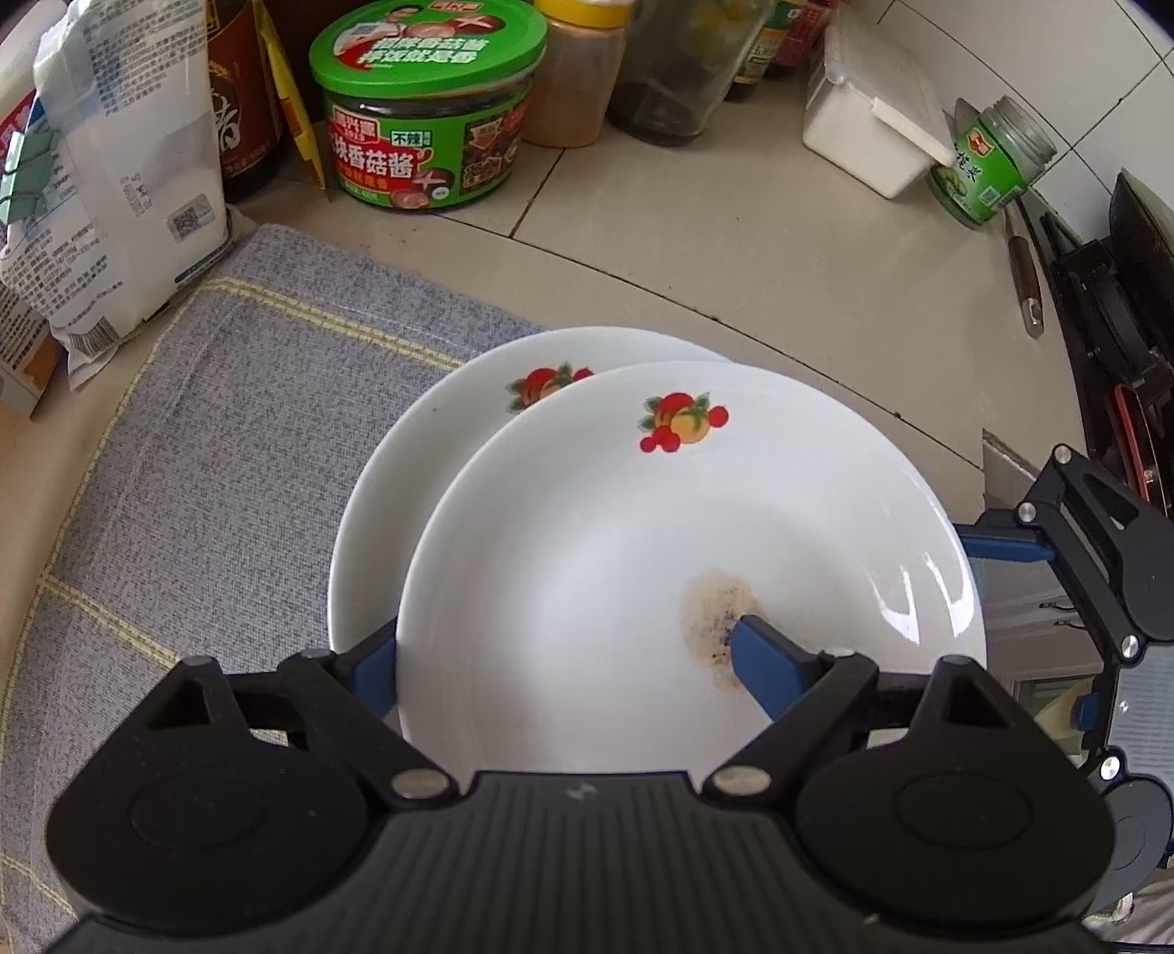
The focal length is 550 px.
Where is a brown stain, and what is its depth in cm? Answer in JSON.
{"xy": [719, 597], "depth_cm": 16.8}
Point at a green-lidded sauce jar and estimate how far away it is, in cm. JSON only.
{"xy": [425, 87], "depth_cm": 15.5}
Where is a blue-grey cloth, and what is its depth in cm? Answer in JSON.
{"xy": [197, 538], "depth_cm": 16.3}
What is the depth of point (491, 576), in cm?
14.5
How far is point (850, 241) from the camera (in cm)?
29.4
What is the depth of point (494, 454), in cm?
13.6
